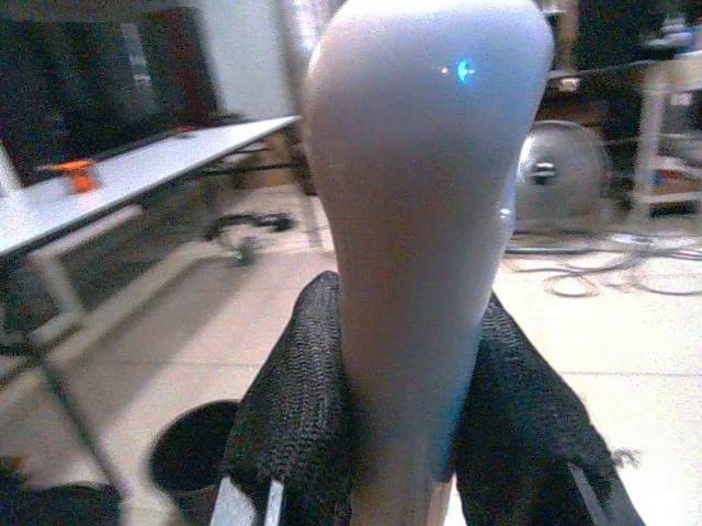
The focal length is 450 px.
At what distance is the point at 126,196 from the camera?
1.005 meters

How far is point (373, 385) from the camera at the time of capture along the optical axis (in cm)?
6.2

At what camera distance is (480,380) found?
0.220ft

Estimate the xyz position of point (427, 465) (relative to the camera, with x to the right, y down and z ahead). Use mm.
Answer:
(11, 30, 69)

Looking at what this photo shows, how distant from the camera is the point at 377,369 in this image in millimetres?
61

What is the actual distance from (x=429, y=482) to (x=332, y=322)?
0.030 meters

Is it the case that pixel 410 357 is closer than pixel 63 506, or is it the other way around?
pixel 410 357

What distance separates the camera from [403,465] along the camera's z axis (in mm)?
68

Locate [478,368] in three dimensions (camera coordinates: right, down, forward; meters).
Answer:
(0.019, 0.016, 0.068)

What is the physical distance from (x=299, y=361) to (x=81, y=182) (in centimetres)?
128.8

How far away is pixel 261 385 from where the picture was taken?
7.2 centimetres

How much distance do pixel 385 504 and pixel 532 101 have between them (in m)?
0.069

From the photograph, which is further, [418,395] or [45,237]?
[45,237]

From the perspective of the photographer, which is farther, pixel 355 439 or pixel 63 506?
pixel 63 506

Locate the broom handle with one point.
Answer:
[423, 197]

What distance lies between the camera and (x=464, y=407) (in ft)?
0.221

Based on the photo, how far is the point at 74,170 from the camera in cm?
111.8

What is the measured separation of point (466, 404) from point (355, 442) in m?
0.018
